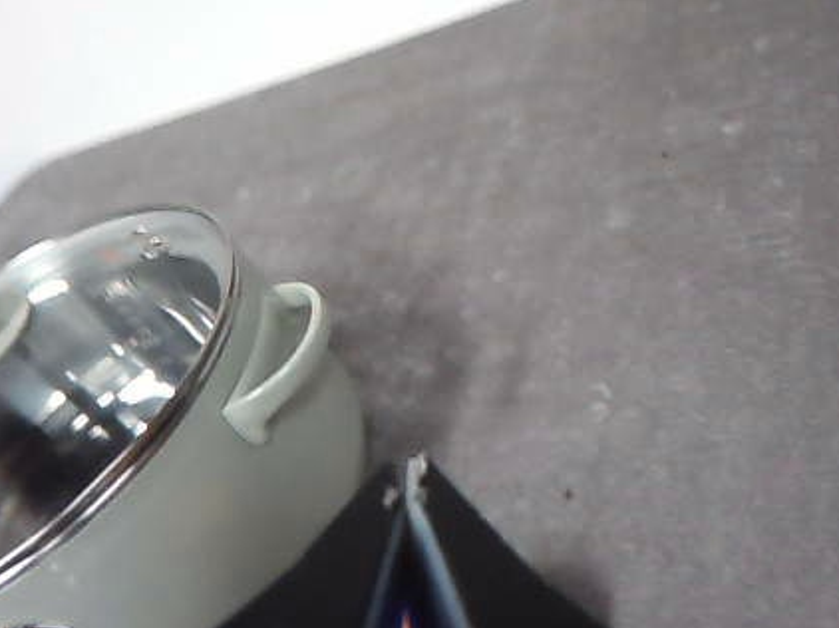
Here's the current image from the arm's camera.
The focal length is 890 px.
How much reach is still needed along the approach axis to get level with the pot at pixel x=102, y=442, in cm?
About 31 cm.
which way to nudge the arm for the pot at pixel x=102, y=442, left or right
Left.
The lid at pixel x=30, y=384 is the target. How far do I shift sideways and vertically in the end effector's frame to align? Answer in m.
0.20 m left and 0.14 m down.
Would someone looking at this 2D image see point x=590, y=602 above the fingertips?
No.
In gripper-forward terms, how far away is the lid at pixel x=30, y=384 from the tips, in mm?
About 318 mm.
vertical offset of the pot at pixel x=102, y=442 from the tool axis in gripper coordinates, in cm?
17 cm down.
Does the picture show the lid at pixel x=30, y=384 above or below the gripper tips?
Above.
